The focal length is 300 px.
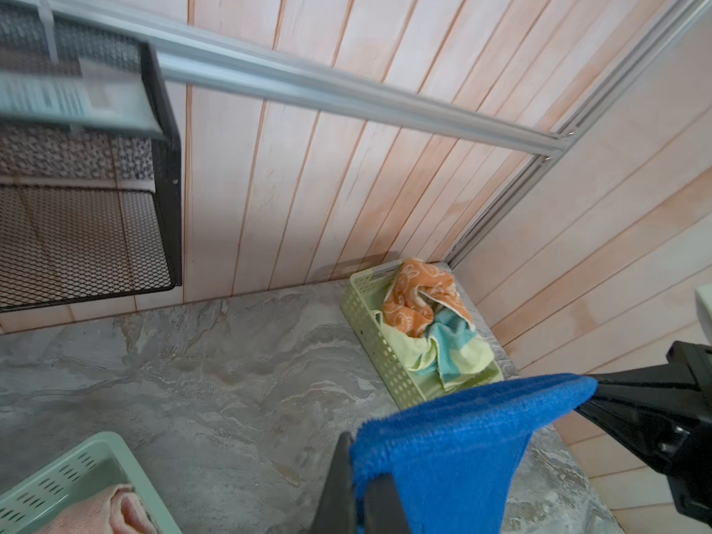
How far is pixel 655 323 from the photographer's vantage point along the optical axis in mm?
588

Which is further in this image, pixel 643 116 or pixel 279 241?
pixel 643 116

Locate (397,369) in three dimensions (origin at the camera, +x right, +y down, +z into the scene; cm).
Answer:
(7.1, 16.7, 52.6)

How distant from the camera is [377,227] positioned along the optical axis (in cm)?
62.6

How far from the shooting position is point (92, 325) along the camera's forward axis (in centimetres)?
43.3

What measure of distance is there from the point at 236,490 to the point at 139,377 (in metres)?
0.19

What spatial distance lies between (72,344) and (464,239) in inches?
33.12

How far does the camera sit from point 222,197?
402 millimetres

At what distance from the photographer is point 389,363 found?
540mm

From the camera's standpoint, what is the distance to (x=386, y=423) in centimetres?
9.0

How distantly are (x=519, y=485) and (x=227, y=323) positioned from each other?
600 millimetres

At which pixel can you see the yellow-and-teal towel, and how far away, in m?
[449, 358], 0.612 m

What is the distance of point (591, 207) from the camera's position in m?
0.65

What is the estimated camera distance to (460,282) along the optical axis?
0.92 meters

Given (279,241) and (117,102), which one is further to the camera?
(279,241)

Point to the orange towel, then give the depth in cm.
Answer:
(418, 295), 63.5 cm

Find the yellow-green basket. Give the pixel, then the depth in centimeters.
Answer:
(370,332), 56.3 centimeters

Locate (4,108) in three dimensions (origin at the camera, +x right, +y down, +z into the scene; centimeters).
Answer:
(-17.2, -7.3, 15.2)

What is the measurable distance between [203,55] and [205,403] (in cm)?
39.7
